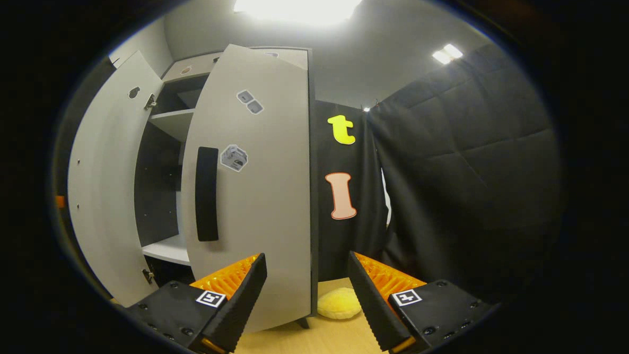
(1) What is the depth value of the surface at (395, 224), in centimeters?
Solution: 93.8 cm
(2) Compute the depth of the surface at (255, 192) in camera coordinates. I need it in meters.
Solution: 0.303 m
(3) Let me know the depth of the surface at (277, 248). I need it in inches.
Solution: 12.2 in
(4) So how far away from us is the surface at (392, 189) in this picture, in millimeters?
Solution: 982 mm
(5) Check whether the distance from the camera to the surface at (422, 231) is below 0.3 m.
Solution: No
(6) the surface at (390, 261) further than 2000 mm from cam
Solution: No
